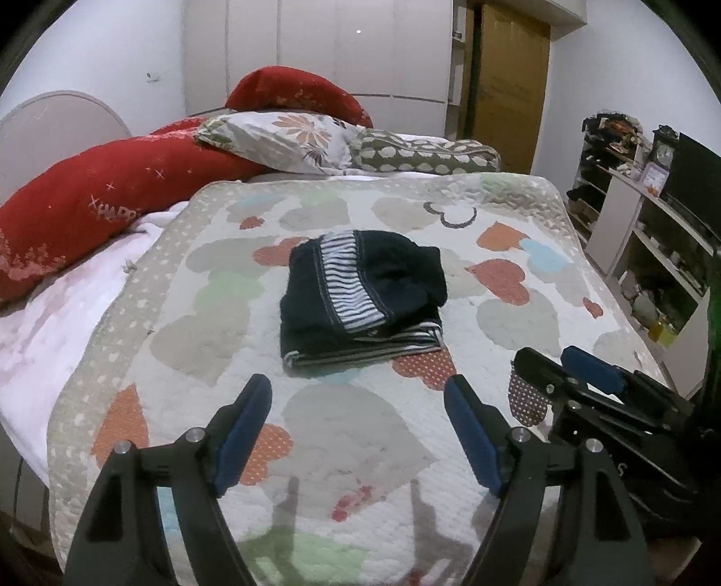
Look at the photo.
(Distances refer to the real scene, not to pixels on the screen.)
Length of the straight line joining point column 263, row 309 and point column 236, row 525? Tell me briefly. Best guess: 22.2 cm.
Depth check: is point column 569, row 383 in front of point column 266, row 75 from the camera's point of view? yes
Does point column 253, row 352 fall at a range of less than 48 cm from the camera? yes
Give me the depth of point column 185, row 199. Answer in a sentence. It's about 55.4 cm away.
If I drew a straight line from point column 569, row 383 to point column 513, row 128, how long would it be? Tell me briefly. Roughly 305.6 cm in a straight line.
